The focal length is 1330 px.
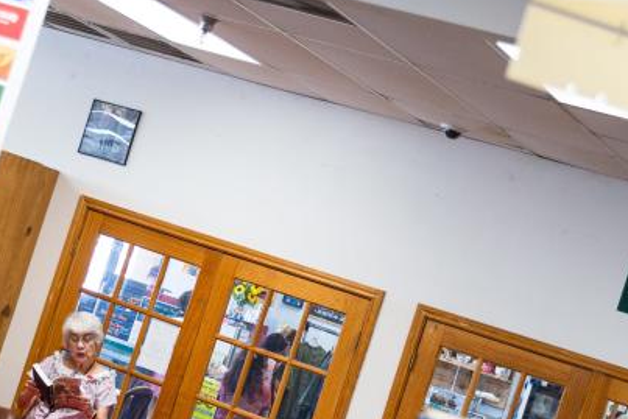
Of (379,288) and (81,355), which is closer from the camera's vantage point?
(81,355)

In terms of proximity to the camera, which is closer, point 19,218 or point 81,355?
point 81,355

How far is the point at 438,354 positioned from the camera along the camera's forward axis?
835 cm

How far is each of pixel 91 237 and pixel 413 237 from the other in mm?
2284

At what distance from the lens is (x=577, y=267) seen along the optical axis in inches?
320

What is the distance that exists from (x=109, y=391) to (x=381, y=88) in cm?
224

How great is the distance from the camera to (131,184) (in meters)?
9.19

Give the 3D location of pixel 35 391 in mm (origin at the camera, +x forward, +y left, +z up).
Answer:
(7326, 1544, -1009)

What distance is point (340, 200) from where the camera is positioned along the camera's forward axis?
8.73 metres

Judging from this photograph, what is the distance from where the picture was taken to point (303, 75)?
792cm

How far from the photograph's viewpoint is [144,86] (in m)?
9.34

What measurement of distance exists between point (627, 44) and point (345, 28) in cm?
388

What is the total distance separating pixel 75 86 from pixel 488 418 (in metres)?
3.77

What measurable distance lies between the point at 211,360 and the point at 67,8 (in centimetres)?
246

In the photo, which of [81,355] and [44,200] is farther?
[44,200]

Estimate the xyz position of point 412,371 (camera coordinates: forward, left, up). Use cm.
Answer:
(836, -61, -102)

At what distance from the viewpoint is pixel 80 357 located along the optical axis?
724 cm

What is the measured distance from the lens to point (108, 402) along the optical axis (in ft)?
23.4

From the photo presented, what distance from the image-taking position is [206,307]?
888 centimetres

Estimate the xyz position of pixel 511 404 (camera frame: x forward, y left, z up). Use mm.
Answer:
(8154, -1209, -1191)

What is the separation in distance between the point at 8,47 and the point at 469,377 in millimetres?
5061
